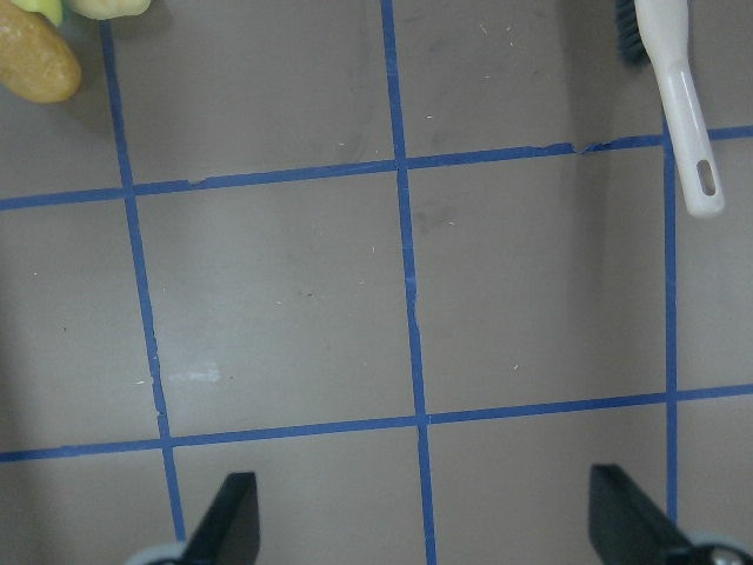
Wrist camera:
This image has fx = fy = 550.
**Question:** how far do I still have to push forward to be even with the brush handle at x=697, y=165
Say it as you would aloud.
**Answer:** Ten inches

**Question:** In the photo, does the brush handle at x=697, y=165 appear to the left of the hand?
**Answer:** No

